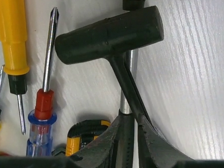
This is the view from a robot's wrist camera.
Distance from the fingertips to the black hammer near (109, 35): 62 mm.
